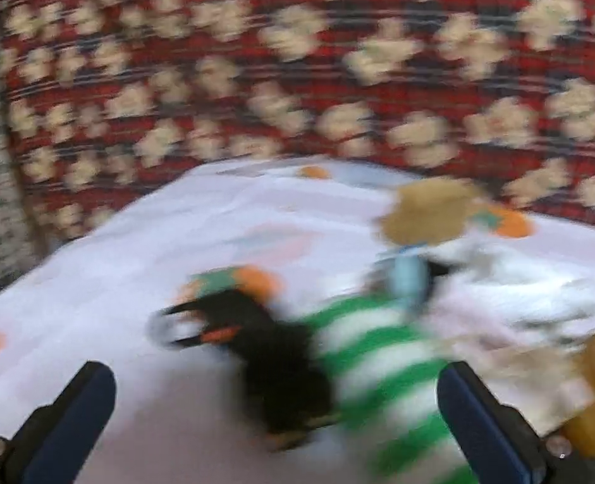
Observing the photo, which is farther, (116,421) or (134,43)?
(134,43)

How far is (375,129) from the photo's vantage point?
1.500 ft

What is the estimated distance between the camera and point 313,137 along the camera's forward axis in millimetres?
503

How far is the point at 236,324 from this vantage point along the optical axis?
0.205 m

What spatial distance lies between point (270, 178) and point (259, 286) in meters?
0.256

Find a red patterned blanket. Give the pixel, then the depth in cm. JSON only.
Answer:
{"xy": [349, 11], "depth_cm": 38.6}

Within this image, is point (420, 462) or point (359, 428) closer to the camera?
point (420, 462)

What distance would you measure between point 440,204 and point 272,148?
29.1cm

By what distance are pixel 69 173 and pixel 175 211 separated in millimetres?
409

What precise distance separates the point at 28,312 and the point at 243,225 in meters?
0.235

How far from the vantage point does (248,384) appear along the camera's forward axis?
0.181 meters

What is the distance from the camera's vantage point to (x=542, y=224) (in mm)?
416

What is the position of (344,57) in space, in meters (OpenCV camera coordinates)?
(0.057, -0.217, 0.417)

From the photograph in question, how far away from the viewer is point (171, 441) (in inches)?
6.98

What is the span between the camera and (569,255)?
34.7 cm

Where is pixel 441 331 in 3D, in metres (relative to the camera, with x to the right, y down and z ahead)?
(0.078, 0.048, 0.196)

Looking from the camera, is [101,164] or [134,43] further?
[101,164]

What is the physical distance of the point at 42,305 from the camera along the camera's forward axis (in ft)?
0.902
